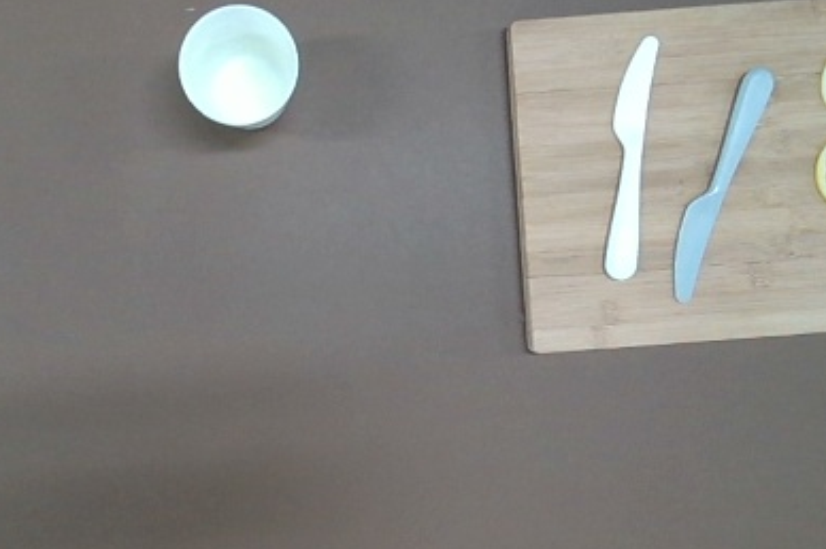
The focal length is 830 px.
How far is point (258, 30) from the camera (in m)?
0.533
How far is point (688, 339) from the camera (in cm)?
59.3
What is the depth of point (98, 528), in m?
0.616
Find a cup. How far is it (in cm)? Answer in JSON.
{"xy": [239, 56], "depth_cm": 54.8}
